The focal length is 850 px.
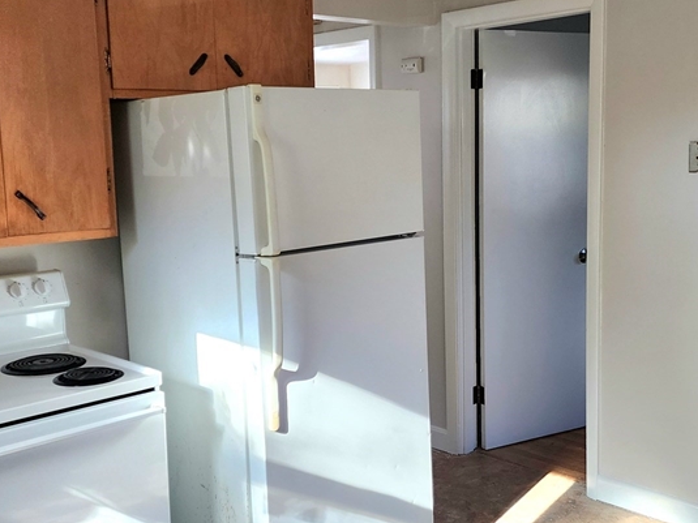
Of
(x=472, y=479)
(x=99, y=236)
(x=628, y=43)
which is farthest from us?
(x=472, y=479)

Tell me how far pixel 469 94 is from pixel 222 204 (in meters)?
1.75

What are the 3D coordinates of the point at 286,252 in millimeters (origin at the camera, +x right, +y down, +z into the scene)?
(-171, -25, 2341)

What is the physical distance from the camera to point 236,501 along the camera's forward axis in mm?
2457

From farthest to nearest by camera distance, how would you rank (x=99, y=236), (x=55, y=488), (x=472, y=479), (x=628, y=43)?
1. (x=472, y=479)
2. (x=628, y=43)
3. (x=99, y=236)
4. (x=55, y=488)

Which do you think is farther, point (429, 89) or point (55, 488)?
point (429, 89)

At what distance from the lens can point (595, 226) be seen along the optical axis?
328cm

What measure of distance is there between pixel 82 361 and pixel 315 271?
74cm

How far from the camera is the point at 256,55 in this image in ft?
9.32

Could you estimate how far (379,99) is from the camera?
2.53 metres

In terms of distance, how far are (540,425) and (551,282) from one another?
28.7 inches

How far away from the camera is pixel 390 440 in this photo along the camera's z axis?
2.68 metres

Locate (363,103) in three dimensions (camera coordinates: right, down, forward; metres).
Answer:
(0.04, -0.46, 2.48)

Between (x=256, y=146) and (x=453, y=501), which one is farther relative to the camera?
(x=453, y=501)

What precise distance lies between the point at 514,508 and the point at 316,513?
4.01 ft

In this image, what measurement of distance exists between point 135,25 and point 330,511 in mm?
1561

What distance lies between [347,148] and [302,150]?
0.55ft

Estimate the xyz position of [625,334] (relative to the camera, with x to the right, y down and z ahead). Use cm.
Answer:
(108, 28, 325)

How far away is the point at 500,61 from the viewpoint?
3.82m

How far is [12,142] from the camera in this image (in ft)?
7.57

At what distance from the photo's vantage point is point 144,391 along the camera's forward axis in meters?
2.32

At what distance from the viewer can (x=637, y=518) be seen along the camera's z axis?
326 cm

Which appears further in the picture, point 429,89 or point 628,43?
point 429,89
